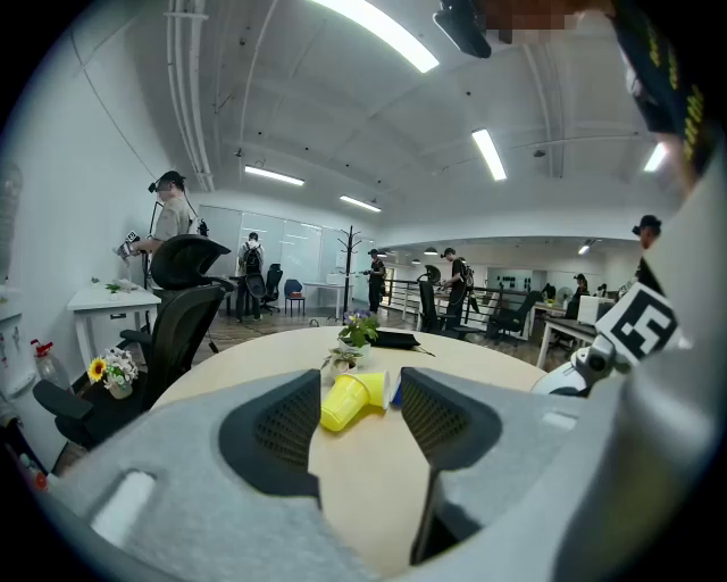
Need to know if pixel (211, 223) is further from the camera than pixel (293, 237). Answer in JSON.
Answer:
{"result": false}
Need to know if pixel (285, 226) is further from the camera than pixel (325, 252). Answer in JSON.
Answer:
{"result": false}
Need to know if pixel (230, 207) is further from the camera than pixel (322, 209). Answer in JSON.
Answer:
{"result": false}
Range to pixel (364, 166), in metres? Answer in JSON.
Answer:
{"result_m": 3.73}
